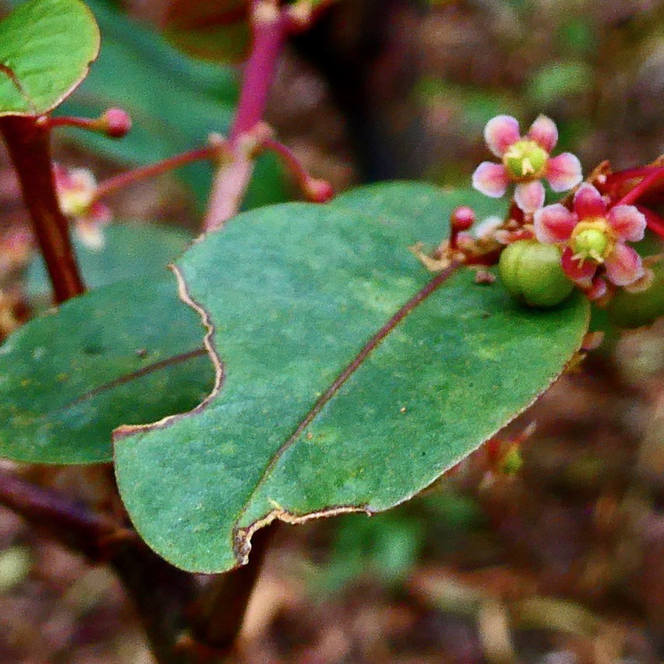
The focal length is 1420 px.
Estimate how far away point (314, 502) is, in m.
0.12
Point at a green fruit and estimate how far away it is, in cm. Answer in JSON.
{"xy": [534, 273], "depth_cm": 13.1}
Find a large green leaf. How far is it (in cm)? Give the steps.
Position in the image: (334, 371)
Edge pixels: (127, 507), (497, 208)
Size in the image = √((497 − 127)² + (507 − 208)²) = 476 px
True size ≈ 4.3 cm
Distance = focal length × true size / size in the image = 1420 × 4.3 / 476 = 12.8 cm
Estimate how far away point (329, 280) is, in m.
0.14
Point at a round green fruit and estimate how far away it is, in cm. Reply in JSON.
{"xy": [646, 300], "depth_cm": 14.1}
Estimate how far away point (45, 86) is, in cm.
12.6
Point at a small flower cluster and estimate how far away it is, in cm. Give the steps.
Position in the image: (561, 223)
Edge pixels: (486, 128), (630, 285)
Size in the image = √((630 − 486)² + (285 − 128)²) = 213 px
True size ≈ 2.1 cm
Distance = focal length × true size / size in the image = 1420 × 2.1 / 213 = 14.0 cm
